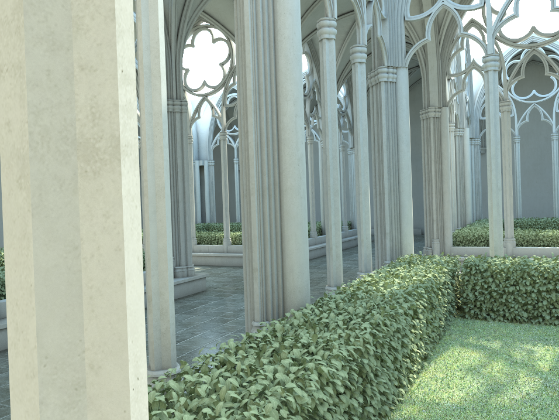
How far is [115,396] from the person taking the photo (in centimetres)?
66

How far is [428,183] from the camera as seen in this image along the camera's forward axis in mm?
13099

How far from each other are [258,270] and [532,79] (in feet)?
75.4

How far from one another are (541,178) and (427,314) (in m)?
20.5

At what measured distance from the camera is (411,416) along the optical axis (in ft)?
14.0

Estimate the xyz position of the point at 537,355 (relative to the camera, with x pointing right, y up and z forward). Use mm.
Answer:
(2828, -1599, 5729)

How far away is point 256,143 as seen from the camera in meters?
4.60

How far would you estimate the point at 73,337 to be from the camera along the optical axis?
0.65 meters

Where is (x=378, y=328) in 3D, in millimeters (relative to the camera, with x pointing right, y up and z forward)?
(770, -924, 4068)

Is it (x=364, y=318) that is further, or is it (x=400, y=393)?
(x=400, y=393)

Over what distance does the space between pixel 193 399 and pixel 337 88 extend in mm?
17334

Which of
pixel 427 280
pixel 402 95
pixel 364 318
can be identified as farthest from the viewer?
pixel 402 95

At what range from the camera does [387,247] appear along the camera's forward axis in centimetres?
875

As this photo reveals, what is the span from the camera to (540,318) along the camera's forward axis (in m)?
7.08

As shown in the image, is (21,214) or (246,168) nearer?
(21,214)

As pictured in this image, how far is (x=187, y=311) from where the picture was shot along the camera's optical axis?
905 centimetres

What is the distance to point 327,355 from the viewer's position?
10.5 feet

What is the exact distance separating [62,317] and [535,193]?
84.5 feet

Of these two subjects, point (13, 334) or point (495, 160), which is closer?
point (13, 334)

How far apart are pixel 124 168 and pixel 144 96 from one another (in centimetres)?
281

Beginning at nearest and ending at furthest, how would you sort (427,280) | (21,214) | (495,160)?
1. (21,214)
2. (427,280)
3. (495,160)

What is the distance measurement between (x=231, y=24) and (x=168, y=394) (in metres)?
13.5

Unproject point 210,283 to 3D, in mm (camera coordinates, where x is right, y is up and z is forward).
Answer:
(-1615, -1730, 12170)
